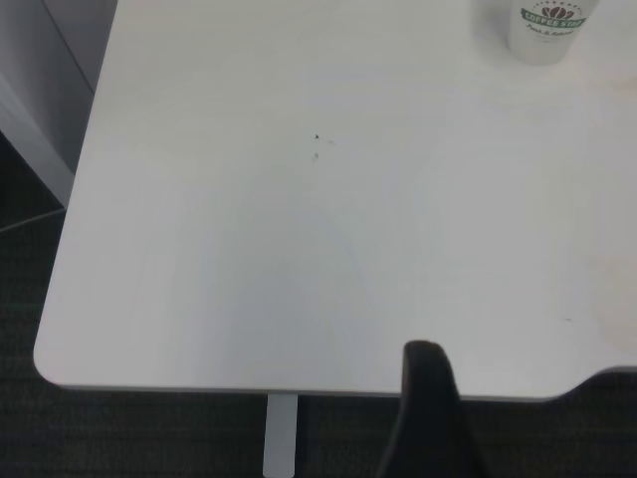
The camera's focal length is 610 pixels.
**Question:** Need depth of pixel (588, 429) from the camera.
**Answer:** Approximately 128.5 cm.

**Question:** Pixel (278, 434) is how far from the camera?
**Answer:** Approximately 128.4 cm.

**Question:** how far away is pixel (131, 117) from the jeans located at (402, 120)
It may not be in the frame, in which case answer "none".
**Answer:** none

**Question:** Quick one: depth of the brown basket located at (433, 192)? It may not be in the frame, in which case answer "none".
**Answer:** none

